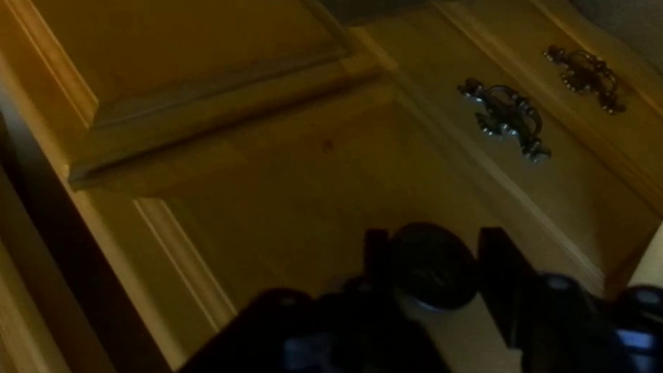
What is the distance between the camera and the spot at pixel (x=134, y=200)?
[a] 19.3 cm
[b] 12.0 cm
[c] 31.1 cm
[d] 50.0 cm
a
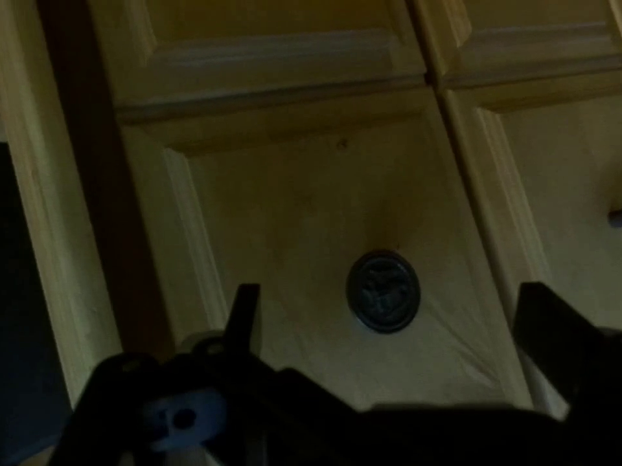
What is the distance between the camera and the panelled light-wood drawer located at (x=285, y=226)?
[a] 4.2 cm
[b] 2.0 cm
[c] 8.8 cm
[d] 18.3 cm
d
